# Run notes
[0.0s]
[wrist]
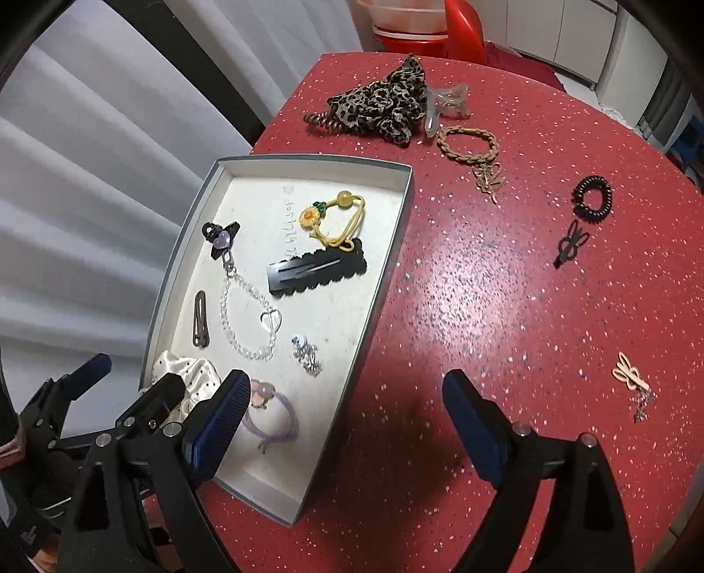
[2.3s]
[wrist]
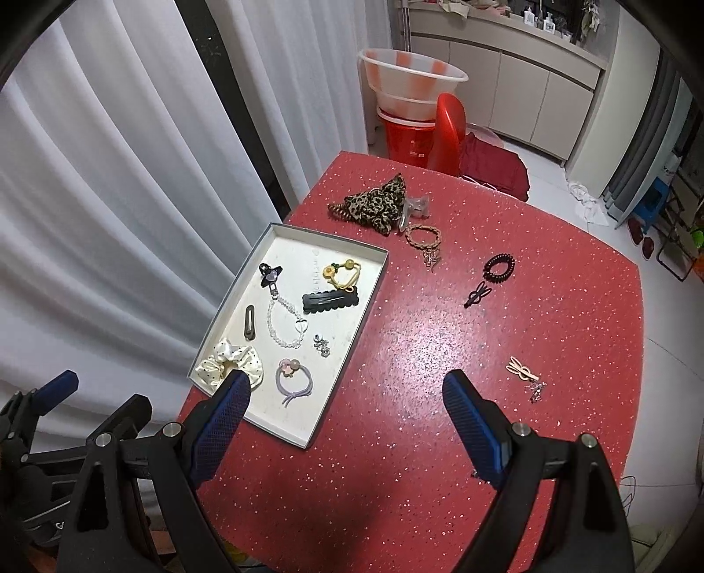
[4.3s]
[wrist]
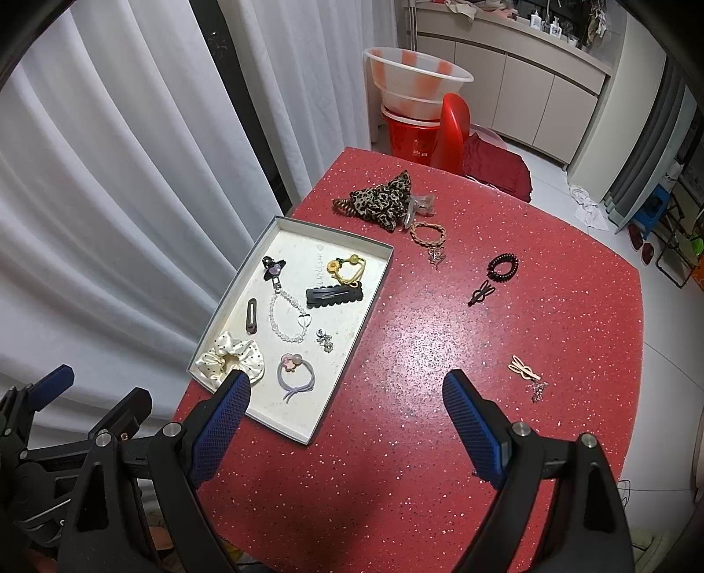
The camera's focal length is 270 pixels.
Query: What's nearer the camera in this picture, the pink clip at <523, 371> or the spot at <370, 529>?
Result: spot at <370, 529>
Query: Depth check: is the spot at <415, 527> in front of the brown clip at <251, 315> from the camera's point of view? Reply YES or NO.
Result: YES
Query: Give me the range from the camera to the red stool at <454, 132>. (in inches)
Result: 25.5
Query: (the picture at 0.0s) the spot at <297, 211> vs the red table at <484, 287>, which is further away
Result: spot at <297, 211>
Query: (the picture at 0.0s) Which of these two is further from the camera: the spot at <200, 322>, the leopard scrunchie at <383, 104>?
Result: spot at <200, 322>
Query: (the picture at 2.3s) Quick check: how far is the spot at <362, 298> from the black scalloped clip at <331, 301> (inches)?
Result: 1.8
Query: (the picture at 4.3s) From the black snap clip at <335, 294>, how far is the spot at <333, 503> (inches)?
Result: 11.5
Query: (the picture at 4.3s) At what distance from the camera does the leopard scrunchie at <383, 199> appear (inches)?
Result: 16.8
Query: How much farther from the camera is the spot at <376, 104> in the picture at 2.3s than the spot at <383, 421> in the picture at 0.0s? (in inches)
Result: 32.7
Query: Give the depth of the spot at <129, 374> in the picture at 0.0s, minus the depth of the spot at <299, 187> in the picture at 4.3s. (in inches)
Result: -12.7
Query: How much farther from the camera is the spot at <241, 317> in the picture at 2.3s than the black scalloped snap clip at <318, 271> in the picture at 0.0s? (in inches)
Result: 7.9
